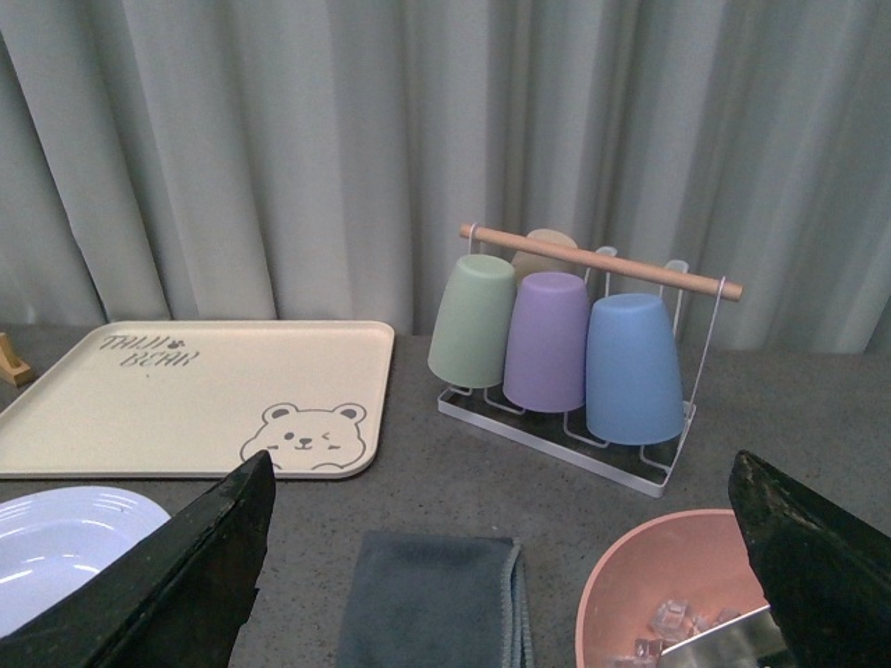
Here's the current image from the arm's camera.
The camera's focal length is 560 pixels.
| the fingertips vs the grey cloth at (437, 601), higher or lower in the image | higher |
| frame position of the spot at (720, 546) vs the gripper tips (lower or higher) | lower |
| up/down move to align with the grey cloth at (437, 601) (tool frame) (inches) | down 11 |
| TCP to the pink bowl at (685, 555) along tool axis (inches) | 6 |
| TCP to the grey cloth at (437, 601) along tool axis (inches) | 6 |
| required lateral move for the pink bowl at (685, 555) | right |
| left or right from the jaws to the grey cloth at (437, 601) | left |
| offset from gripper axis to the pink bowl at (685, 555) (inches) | right 5 and down 8 |
